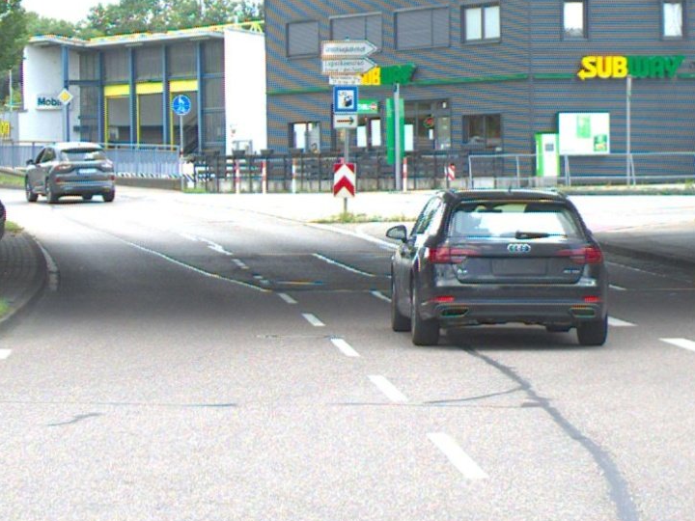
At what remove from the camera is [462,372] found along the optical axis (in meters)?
27.0

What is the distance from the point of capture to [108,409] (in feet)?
74.4

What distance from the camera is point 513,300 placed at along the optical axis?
2898 cm

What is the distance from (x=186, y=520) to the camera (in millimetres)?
15179

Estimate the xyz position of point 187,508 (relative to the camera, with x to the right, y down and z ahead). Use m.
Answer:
(-0.76, 1.18, 15.72)

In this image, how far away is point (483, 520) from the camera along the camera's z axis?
50.3 ft

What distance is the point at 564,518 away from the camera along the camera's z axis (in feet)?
50.6

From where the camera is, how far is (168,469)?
17924 mm

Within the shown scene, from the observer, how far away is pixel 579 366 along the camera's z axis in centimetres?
2819

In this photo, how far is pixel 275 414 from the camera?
22.3m

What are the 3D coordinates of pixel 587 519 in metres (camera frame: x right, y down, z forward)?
(1.11, 1.19, 15.38)
